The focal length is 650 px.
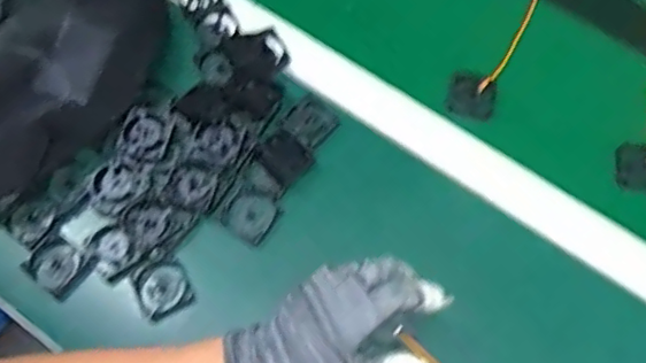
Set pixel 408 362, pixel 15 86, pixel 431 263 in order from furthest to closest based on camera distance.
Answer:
pixel 431 263 → pixel 15 86 → pixel 408 362

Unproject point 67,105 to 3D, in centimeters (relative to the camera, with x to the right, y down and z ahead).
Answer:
(-20.9, -6.2, 53.3)

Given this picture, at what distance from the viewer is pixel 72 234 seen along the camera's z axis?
54.2 centimetres

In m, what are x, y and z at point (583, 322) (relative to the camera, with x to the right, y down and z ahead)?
(0.212, 0.115, 0.531)

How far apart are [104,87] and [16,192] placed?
11.1 centimetres

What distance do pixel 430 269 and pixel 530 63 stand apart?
281 millimetres

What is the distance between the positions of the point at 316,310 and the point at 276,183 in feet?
0.460

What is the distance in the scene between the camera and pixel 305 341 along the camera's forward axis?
426 millimetres

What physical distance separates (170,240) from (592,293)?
344 mm

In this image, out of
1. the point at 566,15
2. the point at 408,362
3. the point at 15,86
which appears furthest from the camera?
the point at 566,15

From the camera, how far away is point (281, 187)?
1.776 ft

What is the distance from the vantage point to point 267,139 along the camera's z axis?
0.550 meters

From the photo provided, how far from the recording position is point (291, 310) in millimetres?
440

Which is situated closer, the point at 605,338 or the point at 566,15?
the point at 605,338

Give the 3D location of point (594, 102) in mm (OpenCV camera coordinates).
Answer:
(287, -83, 688)

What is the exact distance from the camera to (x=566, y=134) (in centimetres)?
70.0

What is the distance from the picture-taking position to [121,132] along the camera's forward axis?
0.541 m

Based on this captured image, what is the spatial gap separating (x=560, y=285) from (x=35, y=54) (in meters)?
0.467

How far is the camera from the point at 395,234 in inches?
22.42

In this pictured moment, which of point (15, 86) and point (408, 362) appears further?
point (15, 86)

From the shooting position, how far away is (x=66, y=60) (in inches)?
20.93

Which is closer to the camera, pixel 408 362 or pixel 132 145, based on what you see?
pixel 408 362

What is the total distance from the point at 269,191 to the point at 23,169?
0.662 feet
